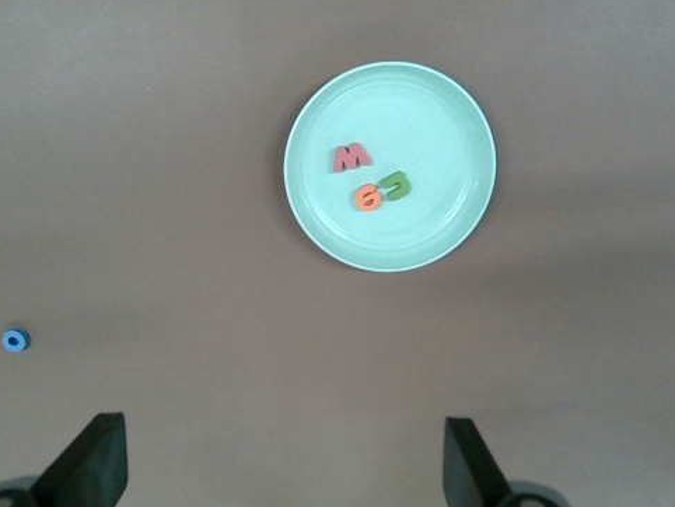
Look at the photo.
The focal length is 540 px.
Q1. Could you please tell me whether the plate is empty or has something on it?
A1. The plate has a few small colourful letter- or number-shaped pieces on it.

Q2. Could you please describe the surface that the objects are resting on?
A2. A plain, smooth grey-brown surface

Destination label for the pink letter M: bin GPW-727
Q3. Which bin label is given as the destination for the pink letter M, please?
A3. GPW-727

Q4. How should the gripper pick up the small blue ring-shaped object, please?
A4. Pinch it gently by its outer sides.

Q5. is the point at (179,97) more distant from the lens than the point at (100,399)
Write 1 for yes and 0 for no.
A5. 0

